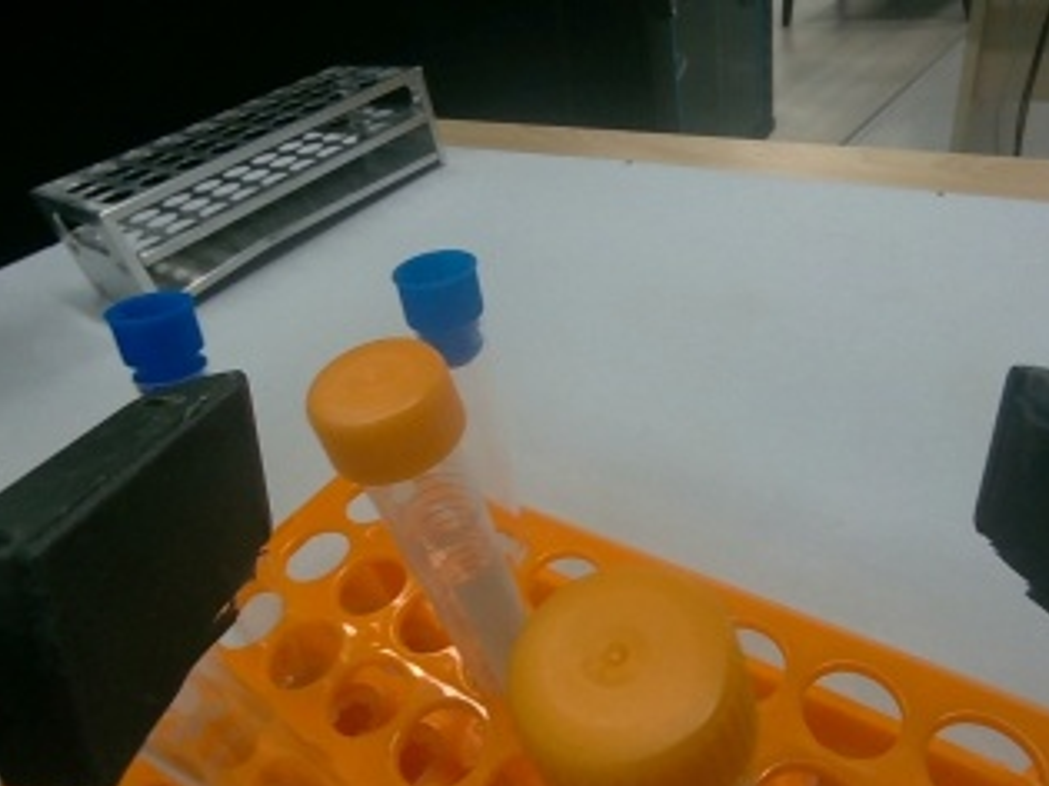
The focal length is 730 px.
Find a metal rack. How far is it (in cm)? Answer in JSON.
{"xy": [164, 214], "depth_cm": 42.6}
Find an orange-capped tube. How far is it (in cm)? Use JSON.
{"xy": [384, 404], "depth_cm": 9.9}
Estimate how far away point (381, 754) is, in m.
0.146
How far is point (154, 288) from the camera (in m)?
0.417
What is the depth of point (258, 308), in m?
0.426
